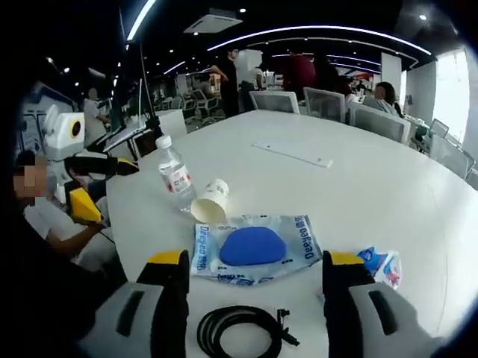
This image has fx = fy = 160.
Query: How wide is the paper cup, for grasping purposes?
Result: 2.6 inches
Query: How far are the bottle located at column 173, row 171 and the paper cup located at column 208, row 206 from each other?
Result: 4.0 inches
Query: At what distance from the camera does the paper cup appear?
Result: 12.1 inches
